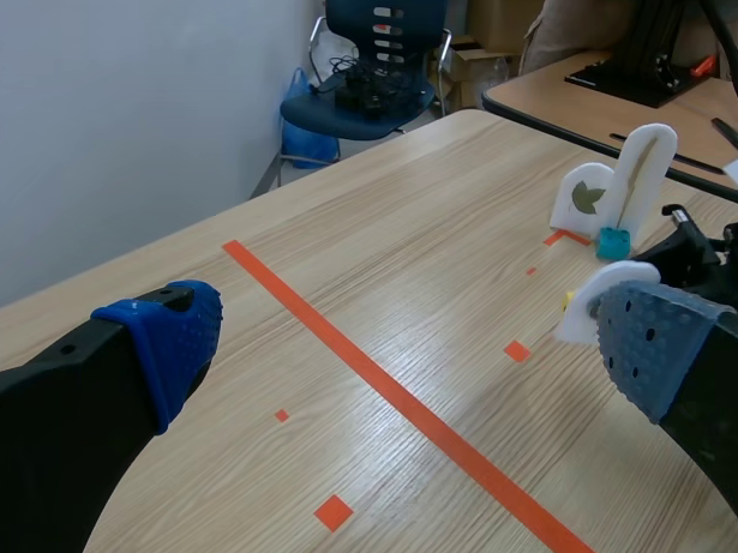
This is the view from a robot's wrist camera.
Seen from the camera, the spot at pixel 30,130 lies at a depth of eighty-one centimetres.
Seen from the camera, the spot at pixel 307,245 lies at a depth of fifty-five centimetres.
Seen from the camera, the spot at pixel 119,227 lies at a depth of one hundred eight centimetres.
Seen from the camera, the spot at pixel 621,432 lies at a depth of thirty-seven centimetres.
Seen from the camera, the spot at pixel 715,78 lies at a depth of ninety-six centimetres.
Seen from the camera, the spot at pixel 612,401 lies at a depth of thirty-nine centimetres.
